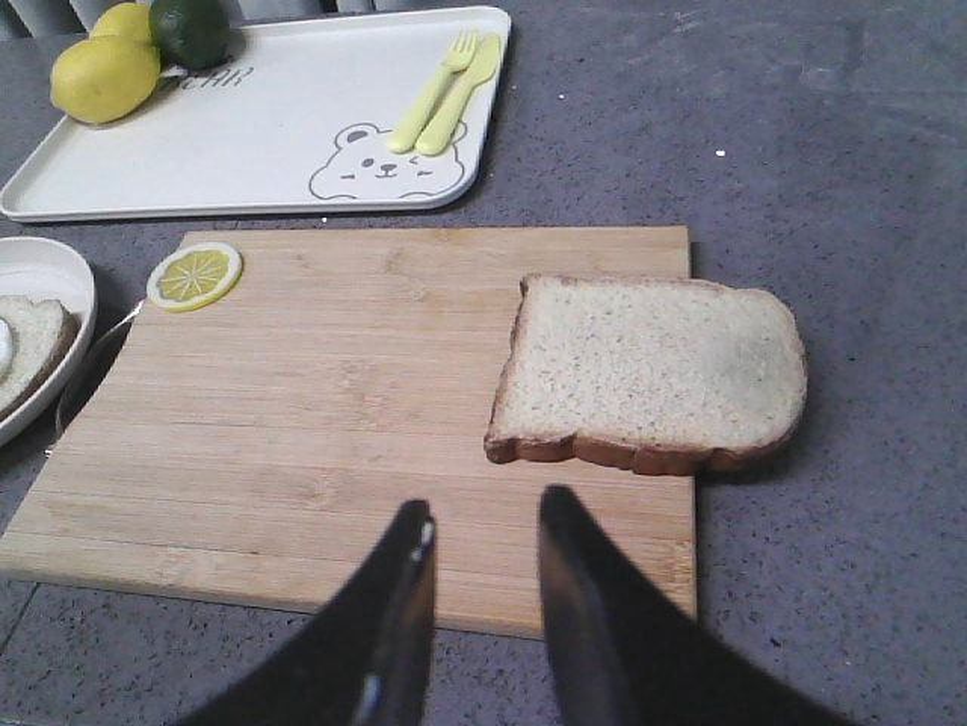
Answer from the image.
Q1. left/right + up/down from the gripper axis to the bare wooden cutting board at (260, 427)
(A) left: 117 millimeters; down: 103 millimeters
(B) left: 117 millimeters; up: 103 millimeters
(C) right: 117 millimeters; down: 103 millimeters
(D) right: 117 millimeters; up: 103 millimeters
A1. A

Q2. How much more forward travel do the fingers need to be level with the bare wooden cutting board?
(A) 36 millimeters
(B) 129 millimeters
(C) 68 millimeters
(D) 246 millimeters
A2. D

